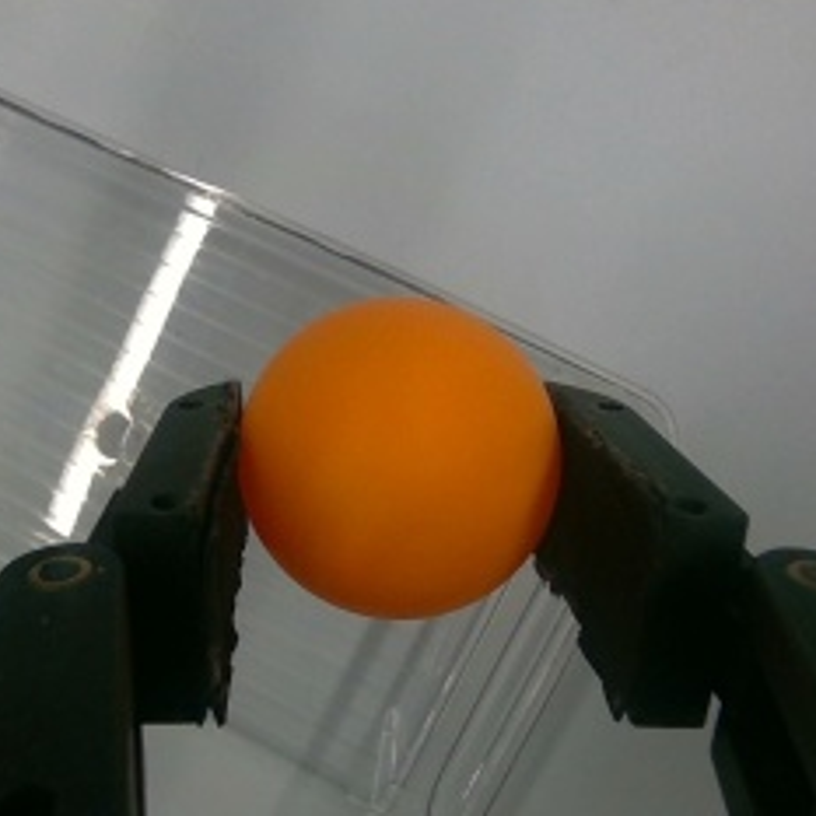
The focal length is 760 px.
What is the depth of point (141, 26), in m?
0.246
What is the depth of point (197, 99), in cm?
24.4
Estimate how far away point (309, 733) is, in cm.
25.4
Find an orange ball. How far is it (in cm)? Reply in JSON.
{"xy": [400, 457], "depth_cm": 7.6}
